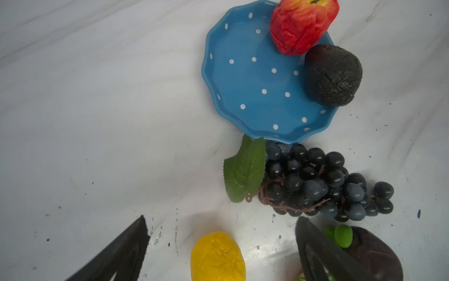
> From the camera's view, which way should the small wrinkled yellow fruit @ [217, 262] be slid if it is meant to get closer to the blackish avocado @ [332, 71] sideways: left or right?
right
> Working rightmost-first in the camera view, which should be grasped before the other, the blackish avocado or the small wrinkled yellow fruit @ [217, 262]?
the blackish avocado
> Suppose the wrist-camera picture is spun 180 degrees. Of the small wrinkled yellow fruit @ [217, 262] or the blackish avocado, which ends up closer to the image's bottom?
the blackish avocado
